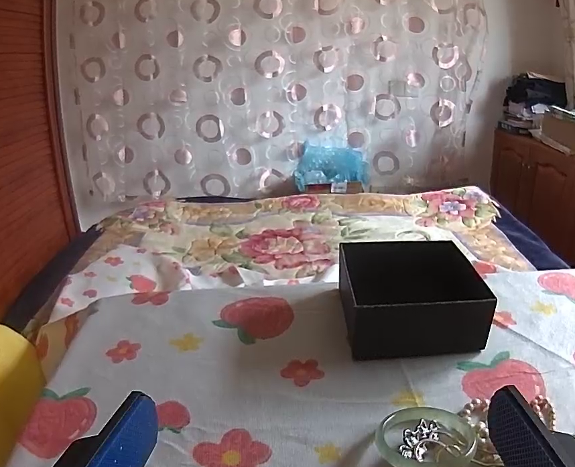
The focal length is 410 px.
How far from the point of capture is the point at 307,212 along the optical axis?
4.786 feet

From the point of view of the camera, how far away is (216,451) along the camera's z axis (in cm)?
25.8

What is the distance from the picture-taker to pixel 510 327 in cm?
36.7

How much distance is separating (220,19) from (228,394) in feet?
6.737

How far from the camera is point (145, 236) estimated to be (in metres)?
1.252

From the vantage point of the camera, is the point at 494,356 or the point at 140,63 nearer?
the point at 494,356

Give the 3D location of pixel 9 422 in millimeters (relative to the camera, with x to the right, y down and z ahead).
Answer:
(-420, 260, 457)

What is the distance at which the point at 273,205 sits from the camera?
1.533m

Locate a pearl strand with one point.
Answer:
[479,415]

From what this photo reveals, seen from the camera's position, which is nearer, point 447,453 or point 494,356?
point 447,453

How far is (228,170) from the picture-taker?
7.280 feet

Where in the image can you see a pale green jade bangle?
(425, 441)

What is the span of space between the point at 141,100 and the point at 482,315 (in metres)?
2.124

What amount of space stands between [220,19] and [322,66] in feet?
1.945

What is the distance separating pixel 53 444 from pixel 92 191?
220.3cm

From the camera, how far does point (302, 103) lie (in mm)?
2124

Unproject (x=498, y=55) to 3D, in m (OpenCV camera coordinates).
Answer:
(1.184, -1.064, 2.003)

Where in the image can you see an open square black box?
(415, 301)

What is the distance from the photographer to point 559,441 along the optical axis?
0.217 ft

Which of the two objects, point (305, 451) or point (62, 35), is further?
point (62, 35)

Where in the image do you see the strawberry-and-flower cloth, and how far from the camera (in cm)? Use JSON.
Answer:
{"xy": [258, 378], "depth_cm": 33.0}
